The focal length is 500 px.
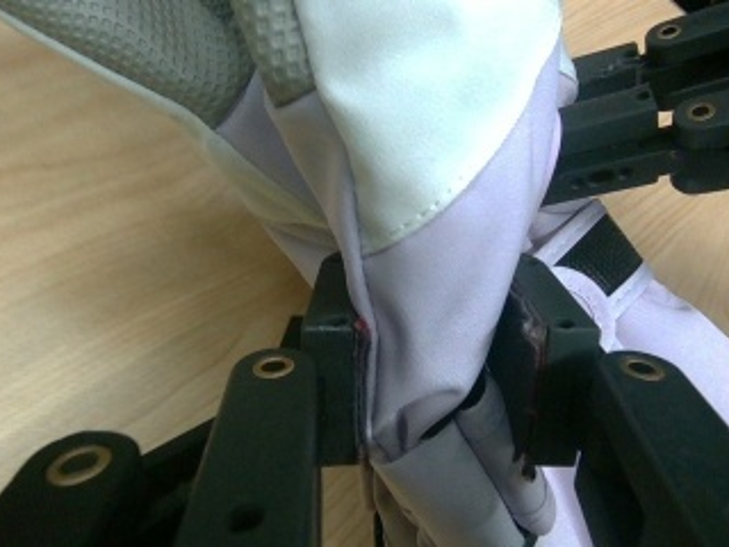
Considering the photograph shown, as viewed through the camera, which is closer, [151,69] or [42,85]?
[151,69]

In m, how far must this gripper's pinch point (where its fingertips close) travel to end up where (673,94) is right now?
0.086

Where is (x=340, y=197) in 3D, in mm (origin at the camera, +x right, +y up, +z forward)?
(-3, 11, 74)

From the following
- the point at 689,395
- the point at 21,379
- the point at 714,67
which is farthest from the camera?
the point at 21,379

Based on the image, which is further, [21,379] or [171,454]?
[21,379]

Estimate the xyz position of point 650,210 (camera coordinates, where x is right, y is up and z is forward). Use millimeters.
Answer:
(148, 32, 249)

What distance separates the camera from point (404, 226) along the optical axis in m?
0.073

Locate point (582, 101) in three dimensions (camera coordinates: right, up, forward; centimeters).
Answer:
(5.5, 4.4, 12.3)

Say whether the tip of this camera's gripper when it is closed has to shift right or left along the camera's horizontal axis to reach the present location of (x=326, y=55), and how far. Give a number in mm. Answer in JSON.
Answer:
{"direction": "left", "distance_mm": 19}

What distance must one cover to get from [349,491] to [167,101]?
128 mm

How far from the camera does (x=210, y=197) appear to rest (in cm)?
19.1

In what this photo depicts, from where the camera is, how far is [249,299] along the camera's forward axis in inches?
6.99

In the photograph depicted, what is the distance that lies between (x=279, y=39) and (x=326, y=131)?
14mm

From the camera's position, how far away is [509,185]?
0.077 m

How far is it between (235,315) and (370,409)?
0.326 ft

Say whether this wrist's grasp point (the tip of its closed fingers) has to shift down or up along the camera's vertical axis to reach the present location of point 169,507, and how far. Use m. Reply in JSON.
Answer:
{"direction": "down", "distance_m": 0.022}

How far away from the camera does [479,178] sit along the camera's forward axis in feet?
0.242

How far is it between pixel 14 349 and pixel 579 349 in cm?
15.9

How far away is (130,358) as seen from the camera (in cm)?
15.9

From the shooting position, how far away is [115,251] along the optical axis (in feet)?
0.566

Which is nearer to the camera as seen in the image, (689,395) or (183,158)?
(689,395)

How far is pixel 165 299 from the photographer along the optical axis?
6.70 inches

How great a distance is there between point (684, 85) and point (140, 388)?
0.584 feet

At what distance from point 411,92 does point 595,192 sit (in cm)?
7.4

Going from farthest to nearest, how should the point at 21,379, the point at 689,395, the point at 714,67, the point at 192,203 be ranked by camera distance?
the point at 192,203 → the point at 21,379 → the point at 714,67 → the point at 689,395

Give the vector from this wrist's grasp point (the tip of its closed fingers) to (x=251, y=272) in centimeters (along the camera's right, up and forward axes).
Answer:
(-5.5, 0.8, 6.9)

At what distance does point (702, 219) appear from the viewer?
0.839ft
